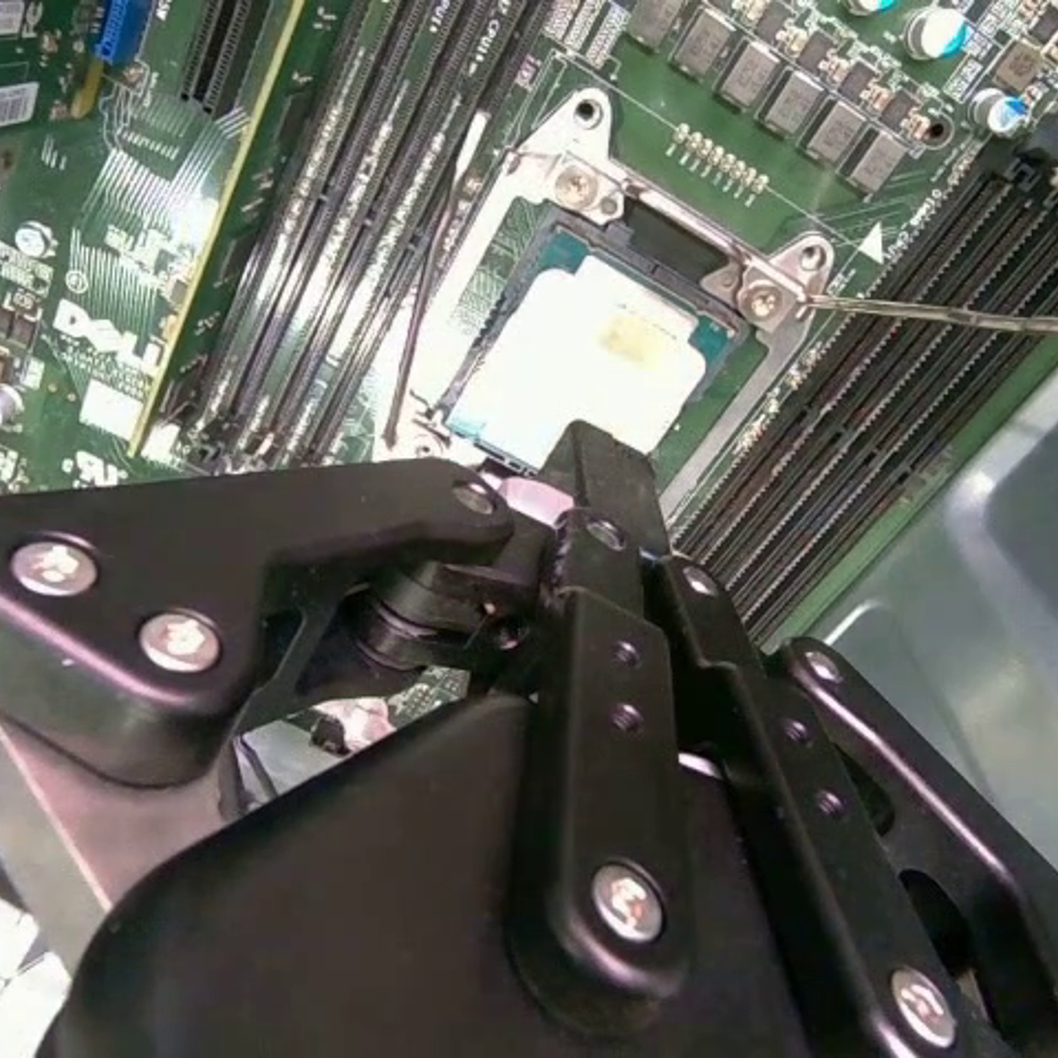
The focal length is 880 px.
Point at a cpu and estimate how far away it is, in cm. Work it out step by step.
Location: (583, 364)
Opposite edges: (534, 464), (642, 284)
Size in the image = sqrt((642 - 534)^2 + (464 - 284)^2) = 210 px
Real size ≈ 4.8 cm
Depth = focal length * real size / size in the image = 880 * 4.8 / 210 = 20.1 cm
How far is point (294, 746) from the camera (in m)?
0.280
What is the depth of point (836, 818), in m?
0.087
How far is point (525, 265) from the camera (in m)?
0.188
